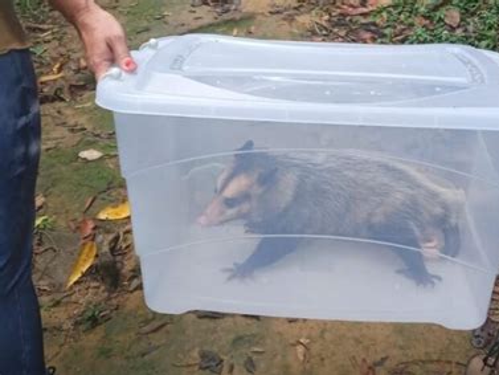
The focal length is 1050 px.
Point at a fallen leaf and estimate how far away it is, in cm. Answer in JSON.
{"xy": [82, 263], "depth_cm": 199.8}
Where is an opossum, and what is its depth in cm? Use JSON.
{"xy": [335, 204], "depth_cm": 138.8}
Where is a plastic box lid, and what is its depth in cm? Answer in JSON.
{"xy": [331, 82], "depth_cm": 136.4}
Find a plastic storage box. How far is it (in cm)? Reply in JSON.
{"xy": [323, 174], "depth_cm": 137.8}
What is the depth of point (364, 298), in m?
1.411
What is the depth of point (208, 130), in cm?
132.0
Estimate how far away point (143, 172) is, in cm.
132.0
